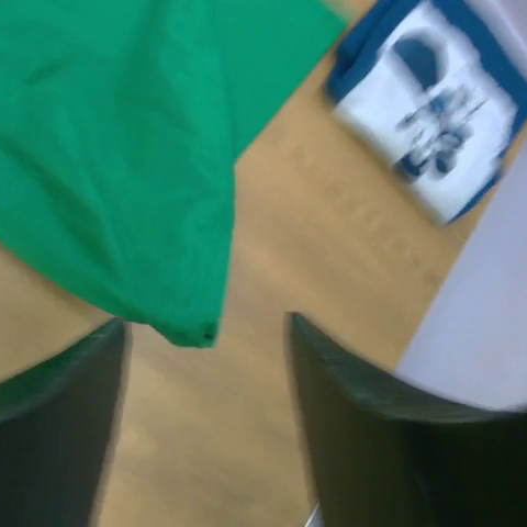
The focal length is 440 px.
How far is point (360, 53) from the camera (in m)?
0.412
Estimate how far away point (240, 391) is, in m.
0.384
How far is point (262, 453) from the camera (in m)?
0.390
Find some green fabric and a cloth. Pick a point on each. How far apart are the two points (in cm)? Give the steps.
Green fabric: pixel (81, 126), depth: about 33.8 cm
Cloth: pixel (425, 82), depth: about 42.6 cm
Gap across the image: about 31.9 cm
Depth gap = 42.6 - 33.8 = 8.8 cm
Straight-line distance = sqrt(gap across the image^2 + depth gap^2) = sqrt(31.9^2 + 8.8^2) = 33.1 cm
